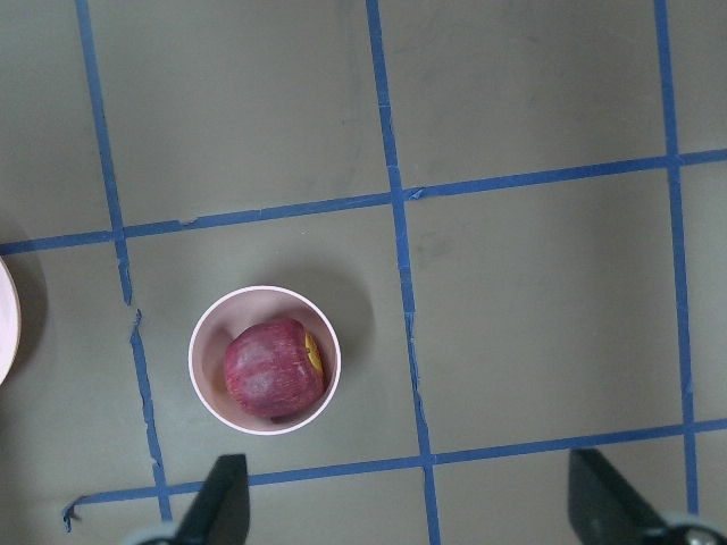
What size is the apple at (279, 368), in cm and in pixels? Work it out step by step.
Actual size ≈ 7.5 cm
Edges: (225, 382), (320, 358)
Size in the image = √((320 − 225)² + (382 − 358)²) = 98 px
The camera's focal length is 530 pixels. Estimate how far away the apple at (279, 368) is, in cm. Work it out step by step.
Distance = focal length × actual size / size in the image = 530 × 7.5 / 98 = 40.6 cm
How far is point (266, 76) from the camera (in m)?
0.442
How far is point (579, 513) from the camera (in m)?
0.139
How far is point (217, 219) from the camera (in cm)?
45.6
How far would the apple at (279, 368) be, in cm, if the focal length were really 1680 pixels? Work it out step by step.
Distance = focal length × actual size / size in the image = 1680 × 7.5 / 98 = 128.6 cm
